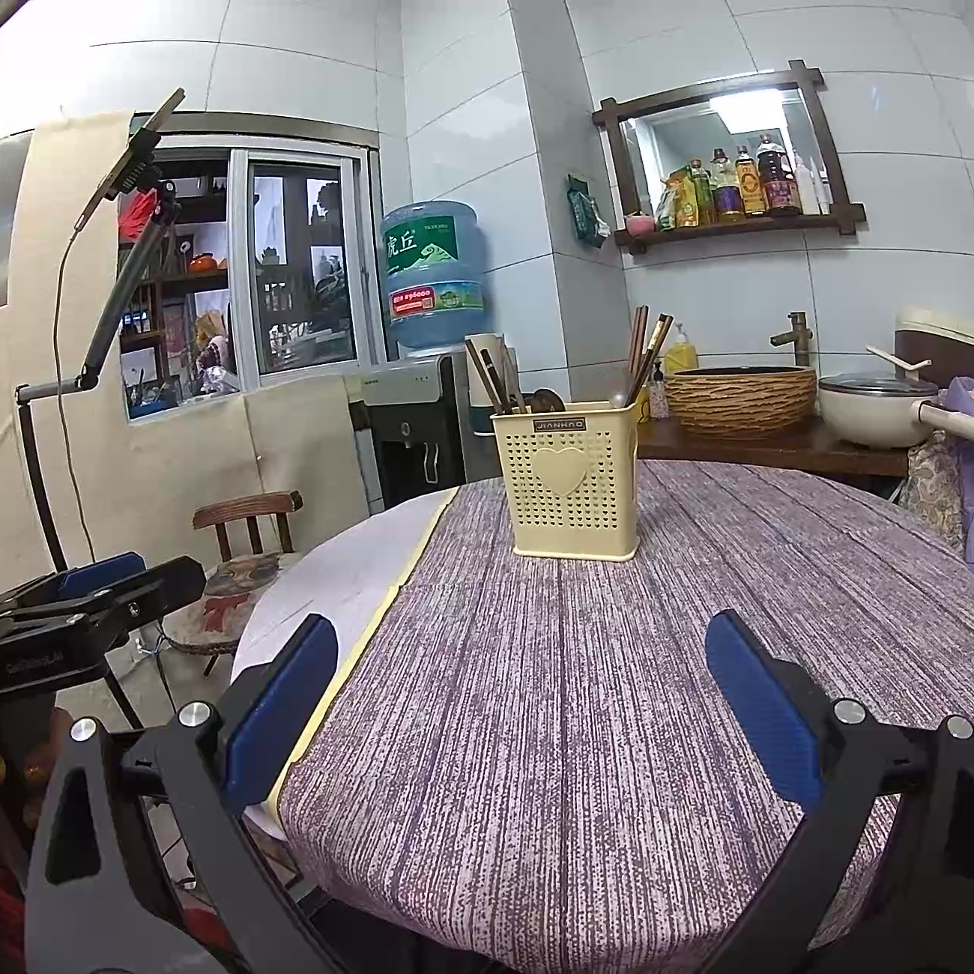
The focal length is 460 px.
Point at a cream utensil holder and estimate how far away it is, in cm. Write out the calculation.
Pixel: (569, 479)
Opposite edges: (564, 411), (566, 558)
Apparent size = √((566 − 564)² + (558 − 411)²) = 147 px
Actual size ≈ 15.4 cm
Depth = focal length × actual size ÷ apparent size = 460 × 15.4 ÷ 147 = 48.2 cm
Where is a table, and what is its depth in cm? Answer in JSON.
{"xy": [593, 711], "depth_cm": 25.7}
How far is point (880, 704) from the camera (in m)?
0.192
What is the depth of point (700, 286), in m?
1.208
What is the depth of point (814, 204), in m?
0.853
